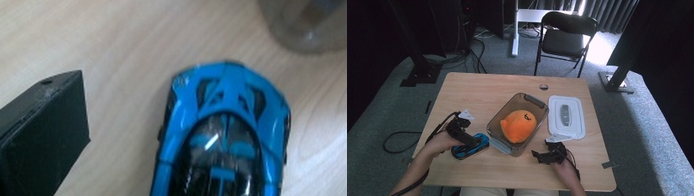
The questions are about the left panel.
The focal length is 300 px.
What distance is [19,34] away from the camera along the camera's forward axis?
191 mm

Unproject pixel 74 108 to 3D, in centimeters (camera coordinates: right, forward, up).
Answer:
(-2.9, 9.1, -0.3)

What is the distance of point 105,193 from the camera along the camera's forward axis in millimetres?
172

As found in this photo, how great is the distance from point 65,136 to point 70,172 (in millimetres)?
96

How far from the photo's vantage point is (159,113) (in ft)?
0.590

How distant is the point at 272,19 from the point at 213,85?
0.236 feet

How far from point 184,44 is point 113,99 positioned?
56mm

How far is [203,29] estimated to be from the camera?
0.624 feet

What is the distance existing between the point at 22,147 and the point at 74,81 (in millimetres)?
27

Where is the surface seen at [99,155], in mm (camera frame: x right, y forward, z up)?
(-42, 176, -32)

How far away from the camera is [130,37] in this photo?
0.190 metres

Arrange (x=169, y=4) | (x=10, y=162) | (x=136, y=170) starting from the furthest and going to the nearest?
(x=169, y=4) > (x=136, y=170) > (x=10, y=162)

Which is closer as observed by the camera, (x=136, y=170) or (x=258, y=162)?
(x=258, y=162)

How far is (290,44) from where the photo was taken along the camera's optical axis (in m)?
0.187

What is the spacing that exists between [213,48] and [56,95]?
0.123 meters

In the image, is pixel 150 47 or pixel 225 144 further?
pixel 150 47

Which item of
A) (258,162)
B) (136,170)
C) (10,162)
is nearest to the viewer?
(10,162)

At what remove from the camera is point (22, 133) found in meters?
0.069

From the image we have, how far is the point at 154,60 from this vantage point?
186mm

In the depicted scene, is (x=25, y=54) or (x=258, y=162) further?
(x=25, y=54)

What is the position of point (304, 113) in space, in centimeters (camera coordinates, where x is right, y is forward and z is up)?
(8.1, 17.8, -0.9)

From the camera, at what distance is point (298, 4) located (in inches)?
7.60
